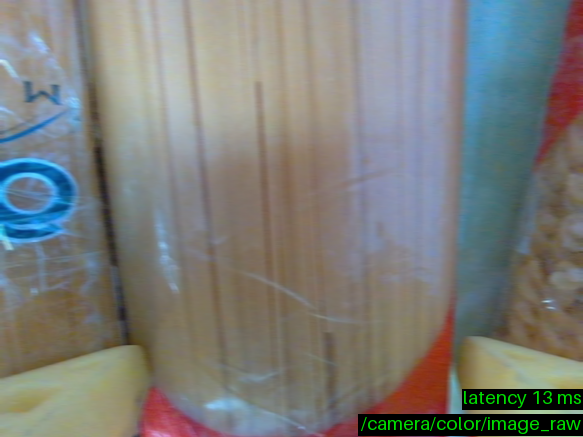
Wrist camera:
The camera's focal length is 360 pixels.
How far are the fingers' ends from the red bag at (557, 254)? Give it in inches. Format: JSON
{"result_in": 2.8}
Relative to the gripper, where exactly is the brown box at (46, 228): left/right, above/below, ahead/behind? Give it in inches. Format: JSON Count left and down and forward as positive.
{"left_in": 2.1, "down_in": -1.6, "forward_in": -0.1}
